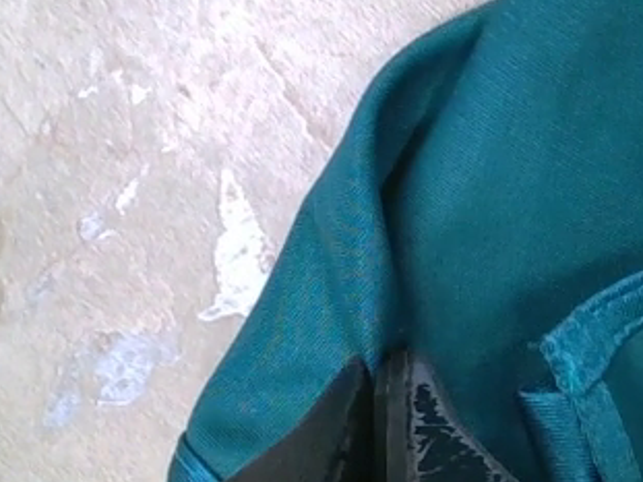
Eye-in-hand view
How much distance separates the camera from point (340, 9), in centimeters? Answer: approx. 16.1 cm
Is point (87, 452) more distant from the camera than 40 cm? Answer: no
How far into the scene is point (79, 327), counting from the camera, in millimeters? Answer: approx. 195 mm
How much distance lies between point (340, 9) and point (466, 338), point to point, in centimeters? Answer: approx. 6.3 cm
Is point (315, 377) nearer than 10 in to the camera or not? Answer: yes
